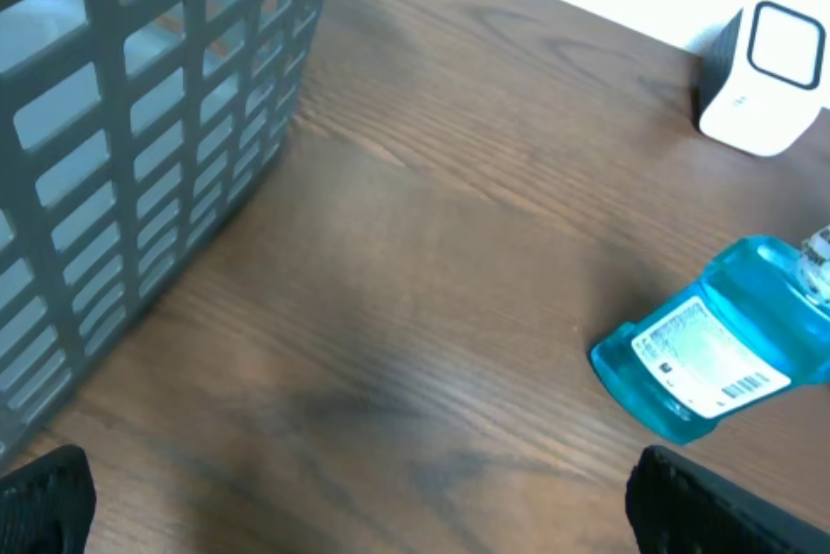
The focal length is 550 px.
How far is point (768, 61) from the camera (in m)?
0.48
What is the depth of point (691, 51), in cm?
59.7
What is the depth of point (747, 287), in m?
0.26
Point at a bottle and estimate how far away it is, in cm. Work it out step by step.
Location: (768, 327)
Endpoints: (729, 248), (791, 389)
Apparent size = sqrt((791 - 729)^2 + (389 - 248)^2) = 154 px
True size: about 7.4 cm
Distance from the camera = focal length * true size / apparent size = 550 * 7.4 / 154 = 26.4 cm
